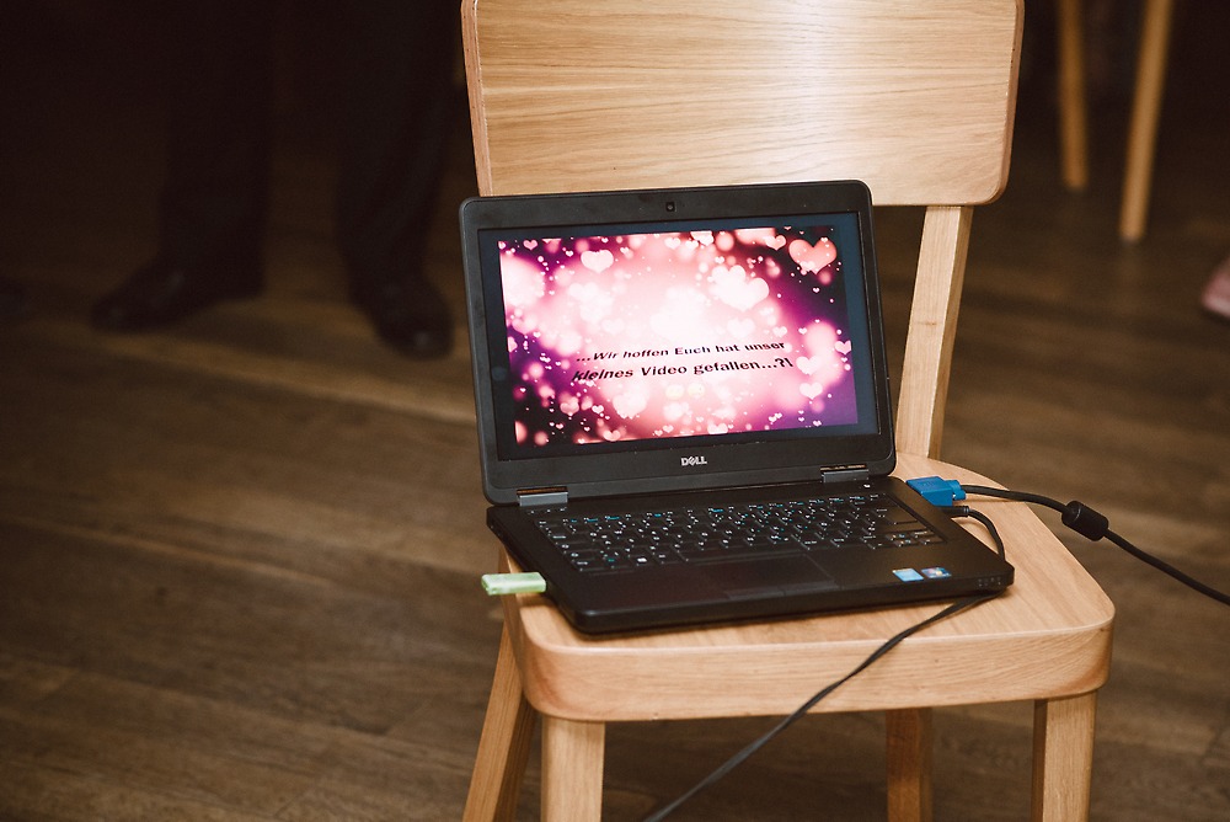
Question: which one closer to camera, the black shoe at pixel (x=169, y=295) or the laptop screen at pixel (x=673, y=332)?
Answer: laptop screen

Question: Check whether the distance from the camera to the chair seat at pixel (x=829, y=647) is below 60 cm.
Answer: No

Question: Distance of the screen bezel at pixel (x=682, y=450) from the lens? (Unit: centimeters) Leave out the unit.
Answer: 154.1

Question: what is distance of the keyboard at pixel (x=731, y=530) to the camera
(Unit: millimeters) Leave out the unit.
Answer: 1470

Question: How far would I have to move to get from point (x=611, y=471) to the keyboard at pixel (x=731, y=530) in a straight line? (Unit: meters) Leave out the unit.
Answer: 0.106

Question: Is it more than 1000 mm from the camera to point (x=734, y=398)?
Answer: Yes

